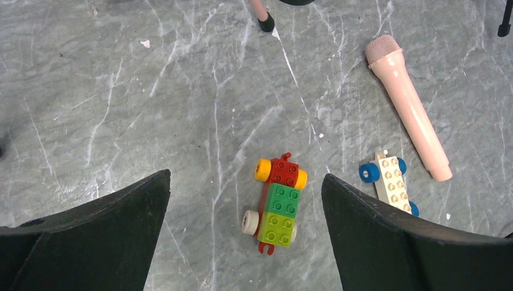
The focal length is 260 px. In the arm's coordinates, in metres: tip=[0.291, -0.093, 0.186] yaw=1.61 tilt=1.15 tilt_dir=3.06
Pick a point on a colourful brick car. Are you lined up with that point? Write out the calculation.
Colourful brick car: at (270, 224)
Going straight down, the gripper lands at: (211, 195)
Offset right in the image ≈ 0.058 m
Offset up in the image ≈ -0.030 m
Image right, in the arm's axes = (cos(yaw), sin(yaw)) = (cos(1.61), sin(1.61)) = (-0.039, 0.999)
Image up, in the arm's axes = (-sin(yaw), cos(yaw)) = (-0.999, -0.039)
Move = offset right × image right + offset up × image up = 0.058 × (-0.039, 0.999) + (-0.030) × (-0.999, -0.039) = (0.028, 0.059) m
Target = tip + move = (0.291, -0.093) + (0.028, 0.059) = (0.319, -0.034) m
Length of the move = √(0.028² + 0.059²) = 0.065 m
Lined up (within 0.02 m)? 0.065 ≥ 0.02, so no
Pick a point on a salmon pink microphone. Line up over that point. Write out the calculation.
Salmon pink microphone: at (383, 51)
Going straight down, the gripper lands at: (211, 195)
Offset right in the image ≈ 0.229 m
Offset up in the image ≈ 0.207 m
Image right, in the arm's axes = (cos(yaw), sin(yaw)) = (cos(1.61), sin(1.61)) = (-0.039, 0.999)
Image up, in the arm's axes = (-sin(yaw), cos(yaw)) = (-0.999, -0.039)
Move = offset right × image right + offset up × image up = 0.229 × (-0.039, 0.999) + 0.207 × (-0.999, -0.039) = (-0.216, 0.221) m
Target = tip + move = (0.291, -0.093) + (-0.216, 0.221) = (0.075, 0.128) m
Length of the move = √((-0.216)² + 0.221²) = 0.309 m
Already lined up (within 0.02 m)? 0.309 ≥ 0.02, so no
